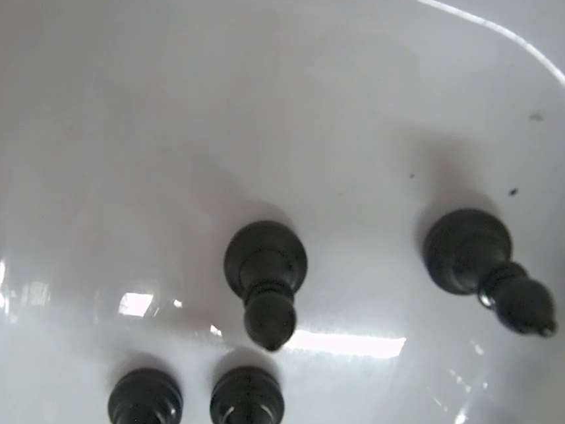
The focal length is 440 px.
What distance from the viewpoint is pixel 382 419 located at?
0.412ft

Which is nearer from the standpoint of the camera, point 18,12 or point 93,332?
point 18,12

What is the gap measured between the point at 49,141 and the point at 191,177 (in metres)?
0.033

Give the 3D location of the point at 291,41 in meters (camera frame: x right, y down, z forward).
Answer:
(0.002, -0.034, 0.096)

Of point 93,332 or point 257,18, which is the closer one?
point 257,18

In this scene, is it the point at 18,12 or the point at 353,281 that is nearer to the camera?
the point at 18,12

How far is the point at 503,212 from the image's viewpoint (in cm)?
10.9

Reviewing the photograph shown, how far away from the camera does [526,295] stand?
0.274ft

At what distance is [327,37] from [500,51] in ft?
0.121

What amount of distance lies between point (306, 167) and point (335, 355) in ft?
0.160

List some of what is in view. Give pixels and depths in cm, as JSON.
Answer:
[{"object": "white tray", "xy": [257, 51], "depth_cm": 9.6}]

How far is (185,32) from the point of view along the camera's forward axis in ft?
0.308

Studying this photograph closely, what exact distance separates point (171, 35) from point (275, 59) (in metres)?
0.023

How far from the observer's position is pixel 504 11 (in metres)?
0.096

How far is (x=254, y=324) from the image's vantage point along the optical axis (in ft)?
0.273

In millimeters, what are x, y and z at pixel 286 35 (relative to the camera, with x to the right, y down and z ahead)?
(0, -35, 95)

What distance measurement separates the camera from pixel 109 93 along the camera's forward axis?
9.7cm

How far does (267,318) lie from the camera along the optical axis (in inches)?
3.25
